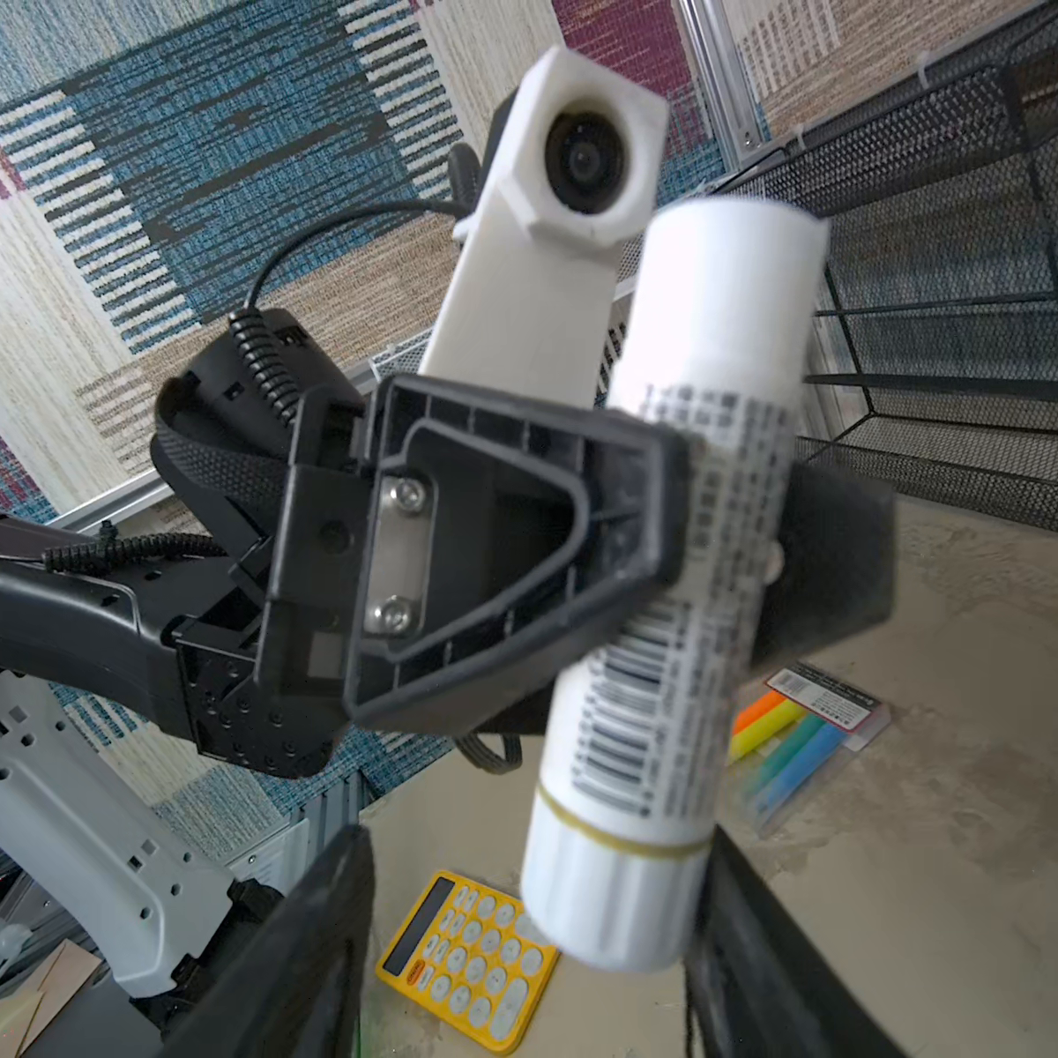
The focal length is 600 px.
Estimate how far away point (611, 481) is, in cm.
6.9
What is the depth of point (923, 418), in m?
0.637
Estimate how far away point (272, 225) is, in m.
0.597
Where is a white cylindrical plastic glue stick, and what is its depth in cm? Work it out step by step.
Location: (728, 277)
Edges: (600, 967), (742, 198)
Size in the image = √((742 - 600)² + (967 - 198)²) = 782 px
Physical size ≈ 9.0 cm
Distance = focal length · physical size / size in the image = 600 · 9.0 / 782 = 6.9 cm
